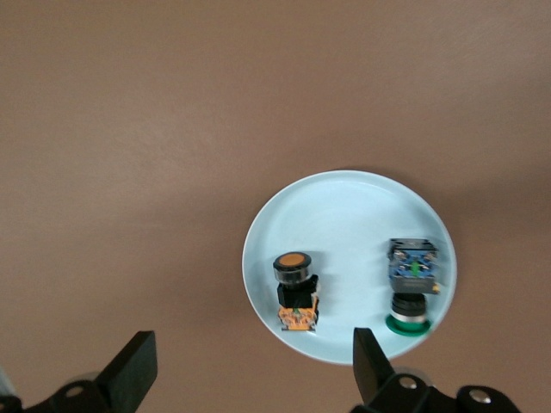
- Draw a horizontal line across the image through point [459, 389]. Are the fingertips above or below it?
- Above
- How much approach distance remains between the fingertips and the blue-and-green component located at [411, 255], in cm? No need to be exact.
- 11cm
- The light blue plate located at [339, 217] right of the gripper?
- Yes
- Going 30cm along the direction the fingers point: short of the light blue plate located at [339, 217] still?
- No
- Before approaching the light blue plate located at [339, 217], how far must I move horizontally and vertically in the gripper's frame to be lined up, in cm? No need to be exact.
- Right by 6cm; up by 4cm
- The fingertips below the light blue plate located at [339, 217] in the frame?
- Yes
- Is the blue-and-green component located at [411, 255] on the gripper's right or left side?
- Right
